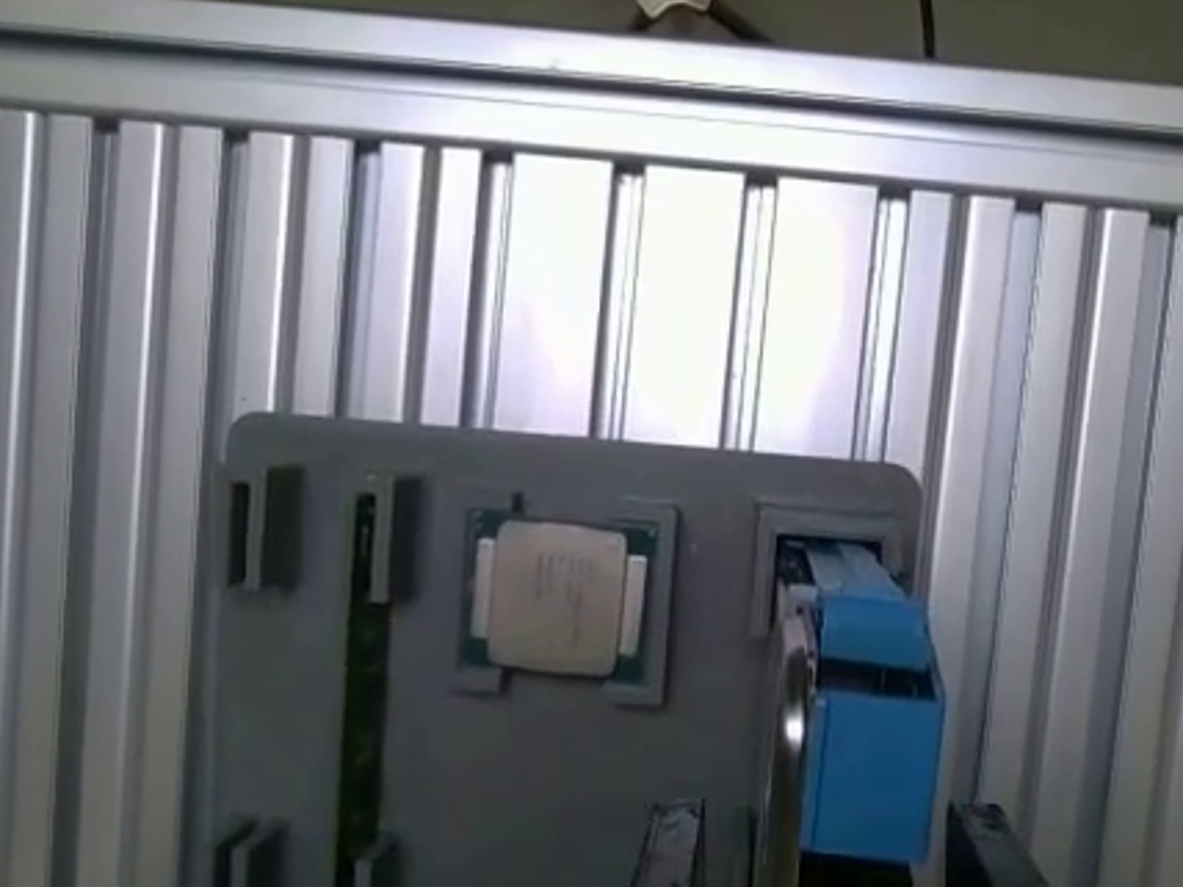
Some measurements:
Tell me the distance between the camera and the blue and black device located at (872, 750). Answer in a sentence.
The distance between the lens and the blue and black device located at (872, 750) is 0.17 meters.

